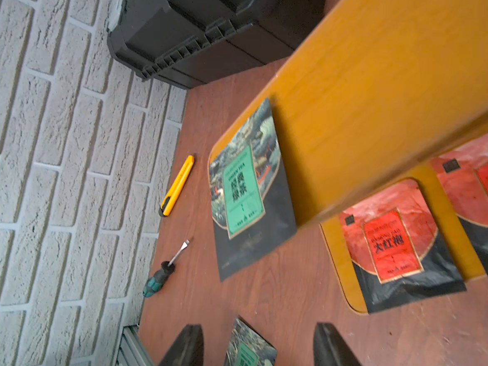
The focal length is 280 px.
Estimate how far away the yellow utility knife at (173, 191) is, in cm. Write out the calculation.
Actual span ≈ 14.8 cm
Edge pixels: (161, 215), (193, 155)
Span in pixels = √((193 − 161)² + (215 − 155)²) = 68 px
Depth = focal length × actual span / span in pixels = 280 × 14.8 / 68 = 60.9 cm
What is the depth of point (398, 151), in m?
0.118
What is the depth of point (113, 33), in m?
0.503
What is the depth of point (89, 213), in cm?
61.6
